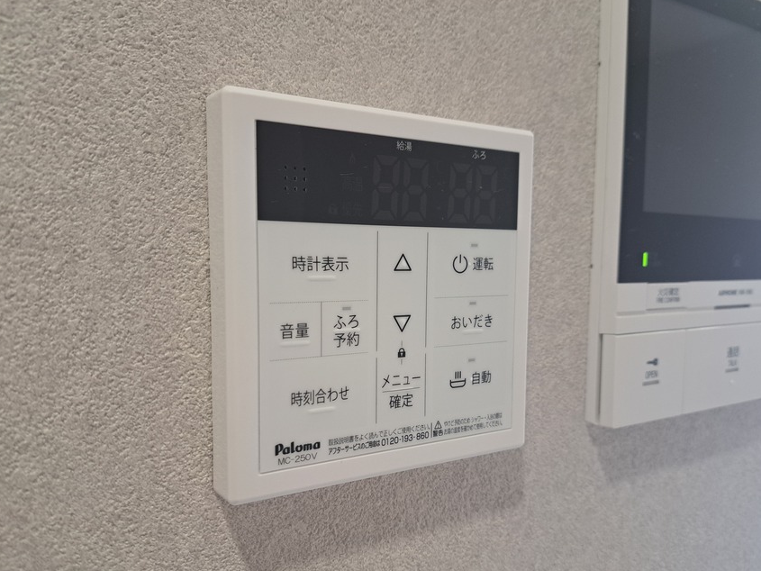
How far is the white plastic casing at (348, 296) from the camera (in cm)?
20.4
